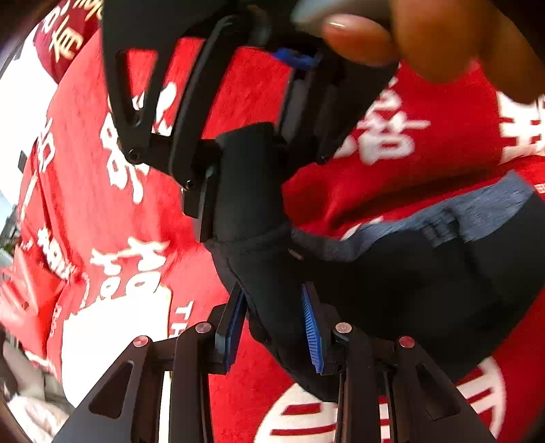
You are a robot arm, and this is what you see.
Input: Locate a red cloth with one point.
Output: column 101, row 212
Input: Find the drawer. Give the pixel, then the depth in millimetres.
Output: Not in the image.
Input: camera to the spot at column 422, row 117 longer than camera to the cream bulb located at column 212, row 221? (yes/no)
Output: Not in the image.
